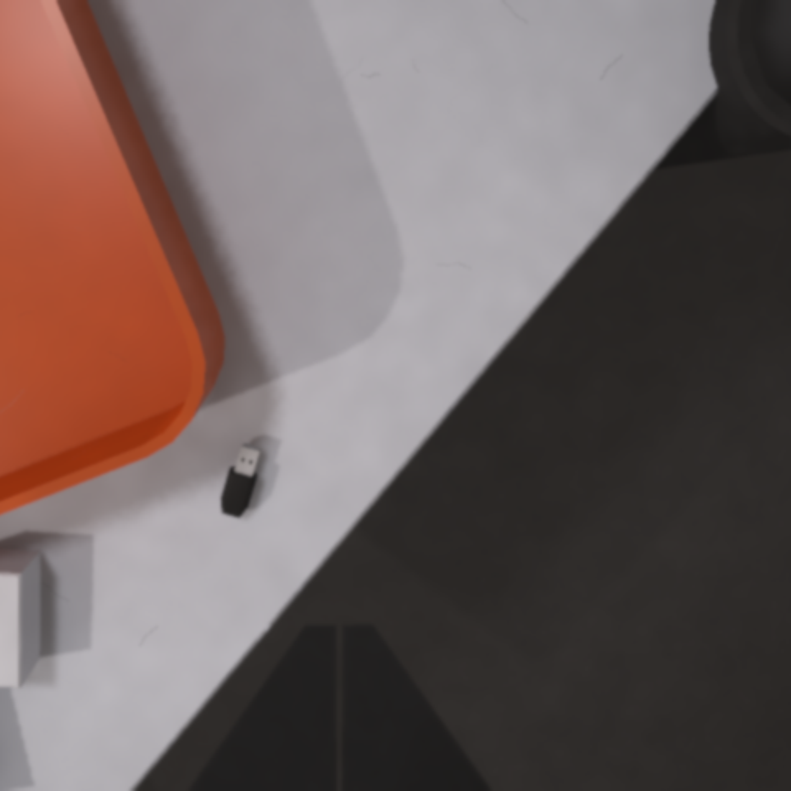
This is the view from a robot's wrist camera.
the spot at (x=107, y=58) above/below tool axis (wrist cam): Up: 0.3 inches
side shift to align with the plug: Left: 1.7 inches
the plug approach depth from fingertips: 9.7 inches
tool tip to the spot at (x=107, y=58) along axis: 12.0 inches
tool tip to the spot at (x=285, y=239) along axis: 11.5 inches
